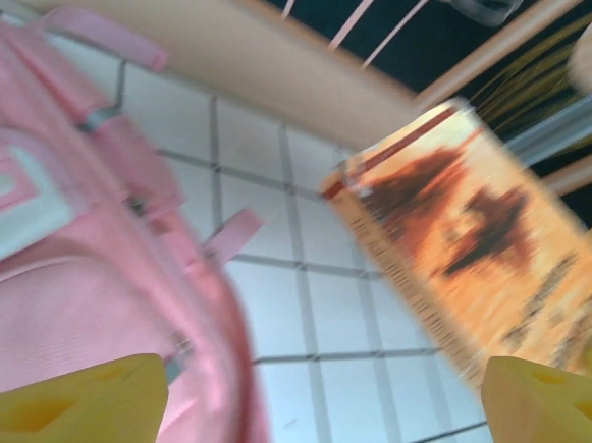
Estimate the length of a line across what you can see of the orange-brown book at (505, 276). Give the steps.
Actual size ~ 14.0 cm
Opposite edges: (388, 138), (581, 365)
Size in the image = sqrt((581 - 388)**2 + (365 - 138)**2) = 298 px
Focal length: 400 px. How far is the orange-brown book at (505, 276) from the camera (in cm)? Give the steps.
Depth = focal length * actual size / size in the image = 400 * 14.0 / 298 = 18.8 cm
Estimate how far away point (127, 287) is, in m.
0.231
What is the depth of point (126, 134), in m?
0.303
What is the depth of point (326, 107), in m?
0.564
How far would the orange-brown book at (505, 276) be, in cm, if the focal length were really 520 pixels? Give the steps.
Depth = focal length * actual size / size in the image = 520 * 14.0 / 298 = 24.4 cm
